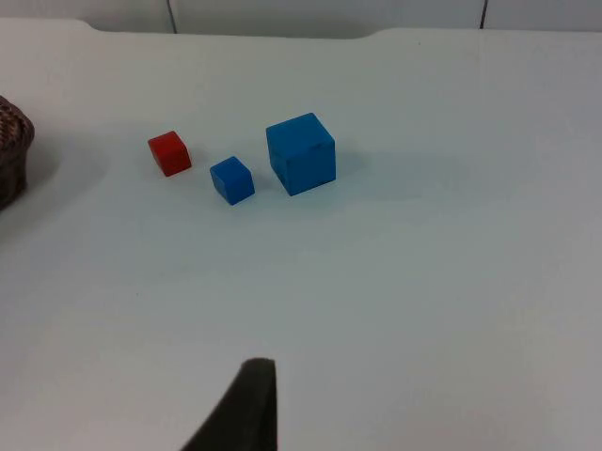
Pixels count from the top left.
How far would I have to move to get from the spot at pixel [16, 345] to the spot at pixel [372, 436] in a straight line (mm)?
285
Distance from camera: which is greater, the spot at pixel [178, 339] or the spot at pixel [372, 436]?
spot at pixel [178, 339]
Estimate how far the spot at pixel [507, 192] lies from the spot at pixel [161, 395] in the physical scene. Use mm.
350
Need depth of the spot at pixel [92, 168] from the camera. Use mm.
590
